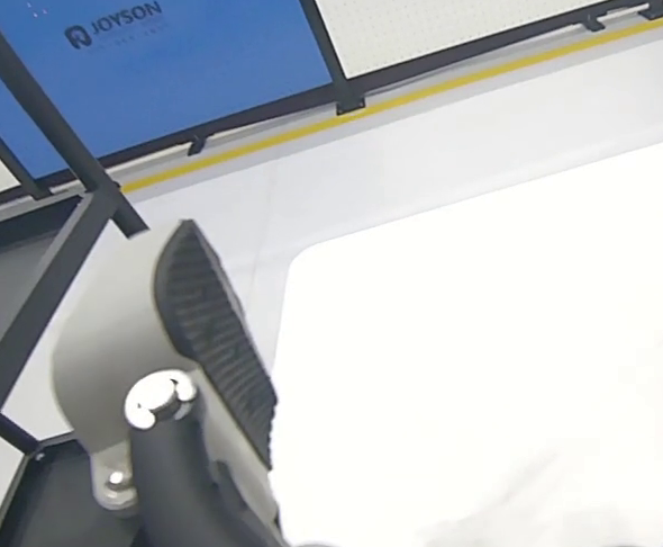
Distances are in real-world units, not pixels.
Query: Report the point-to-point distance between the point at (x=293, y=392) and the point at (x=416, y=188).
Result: 1.454 m
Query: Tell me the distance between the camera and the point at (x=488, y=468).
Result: 0.336 m
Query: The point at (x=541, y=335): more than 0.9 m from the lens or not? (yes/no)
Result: no
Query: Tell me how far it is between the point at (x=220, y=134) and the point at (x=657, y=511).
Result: 2.641 m
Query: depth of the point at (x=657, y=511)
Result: 0.272 m
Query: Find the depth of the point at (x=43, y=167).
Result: 2.621 m
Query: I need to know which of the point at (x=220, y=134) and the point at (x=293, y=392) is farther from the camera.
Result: the point at (x=220, y=134)
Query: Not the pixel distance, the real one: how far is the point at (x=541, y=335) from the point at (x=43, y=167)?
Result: 2.679 m
